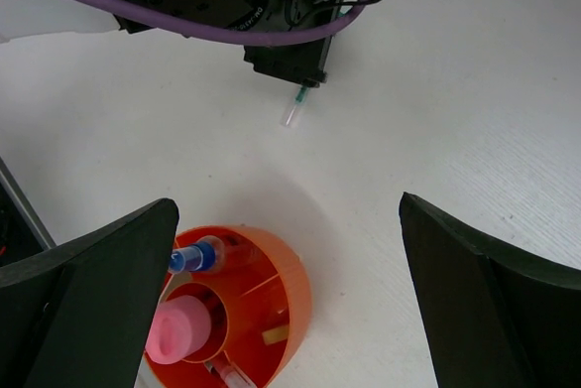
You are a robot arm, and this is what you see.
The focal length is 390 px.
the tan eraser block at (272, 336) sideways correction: left 2.1 cm
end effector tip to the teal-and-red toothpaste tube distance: no teal-and-red toothpaste tube in view
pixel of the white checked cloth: not found
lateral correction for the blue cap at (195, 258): left
